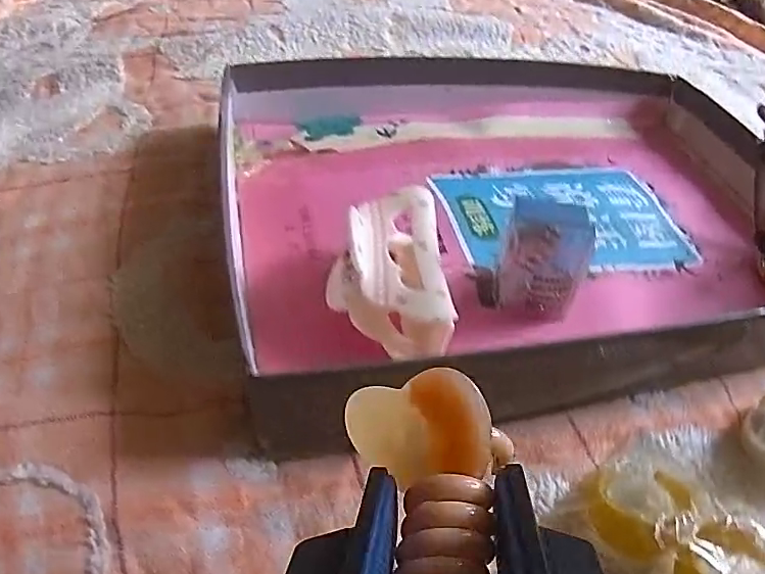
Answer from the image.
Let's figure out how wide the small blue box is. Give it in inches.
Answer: 1.4 in.
